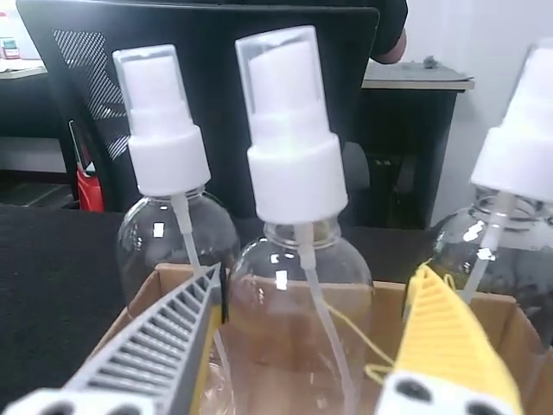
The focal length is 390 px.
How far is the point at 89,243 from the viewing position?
15.08 inches

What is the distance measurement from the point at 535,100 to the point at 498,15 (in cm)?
155.6

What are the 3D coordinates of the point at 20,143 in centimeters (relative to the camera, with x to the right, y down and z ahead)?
(-139.0, -35.4, 212.4)

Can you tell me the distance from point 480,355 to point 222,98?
52.7cm

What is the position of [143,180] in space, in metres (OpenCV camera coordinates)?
(-0.046, -0.010, 0.136)

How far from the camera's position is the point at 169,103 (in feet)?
0.422

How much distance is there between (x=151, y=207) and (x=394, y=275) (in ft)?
0.786

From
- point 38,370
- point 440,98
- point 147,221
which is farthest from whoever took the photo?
point 440,98

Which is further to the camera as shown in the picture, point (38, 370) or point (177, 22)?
point (177, 22)

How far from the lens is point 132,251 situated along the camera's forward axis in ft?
0.476

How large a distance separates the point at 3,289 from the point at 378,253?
31.6 cm

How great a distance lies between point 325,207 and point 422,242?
29.2cm

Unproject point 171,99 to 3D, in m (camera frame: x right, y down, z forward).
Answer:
(-0.035, -0.036, 0.129)

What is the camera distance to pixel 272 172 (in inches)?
4.30

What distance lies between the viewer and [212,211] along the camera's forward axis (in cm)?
14.9

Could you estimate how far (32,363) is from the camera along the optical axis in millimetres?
239

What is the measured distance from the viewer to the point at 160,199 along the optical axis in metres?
0.142

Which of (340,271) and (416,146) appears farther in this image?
(416,146)

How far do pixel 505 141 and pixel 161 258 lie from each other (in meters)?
0.123

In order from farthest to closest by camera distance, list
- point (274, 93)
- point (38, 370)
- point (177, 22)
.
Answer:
1. point (177, 22)
2. point (38, 370)
3. point (274, 93)

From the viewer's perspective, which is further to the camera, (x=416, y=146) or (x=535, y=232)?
(x=416, y=146)

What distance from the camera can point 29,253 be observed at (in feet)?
1.203

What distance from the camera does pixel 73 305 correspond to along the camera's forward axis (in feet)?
0.953
